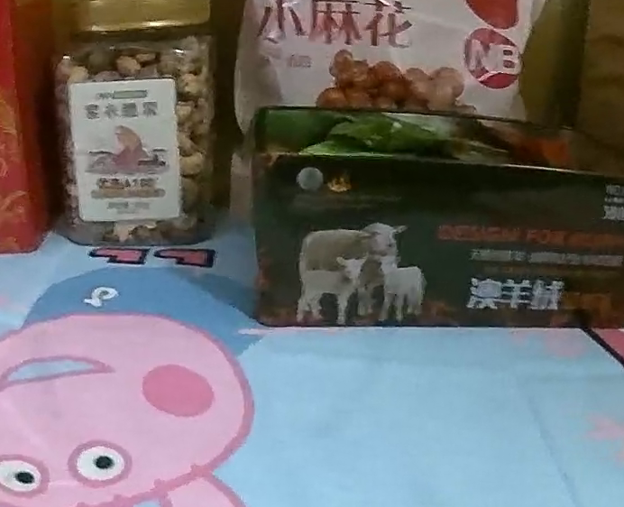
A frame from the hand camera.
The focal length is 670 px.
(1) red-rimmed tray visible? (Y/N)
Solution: N.
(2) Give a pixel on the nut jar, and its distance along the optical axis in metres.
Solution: (137, 118), 0.368 m
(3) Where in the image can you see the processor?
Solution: I can't tell, because I don't see any processor.
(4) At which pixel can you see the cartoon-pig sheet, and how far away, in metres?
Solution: (349, 407), 0.260 m
